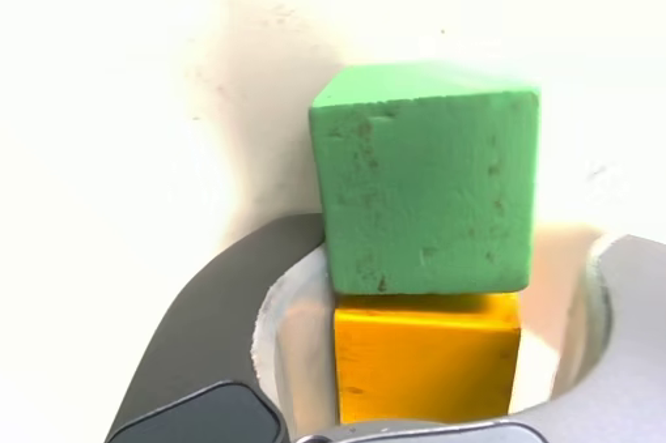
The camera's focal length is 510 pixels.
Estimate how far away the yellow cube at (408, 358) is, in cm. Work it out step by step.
True size ≈ 3.7 cm
Opposite edges: (335, 359), (517, 357)
Size in pixels = √((517 - 335)² + (359 - 357)²) = 182 px
Depth = focal length × true size / size in pixels = 510 × 3.7 / 182 = 10.4 cm
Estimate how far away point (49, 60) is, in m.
0.137
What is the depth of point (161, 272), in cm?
16.7
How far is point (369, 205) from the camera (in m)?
0.091
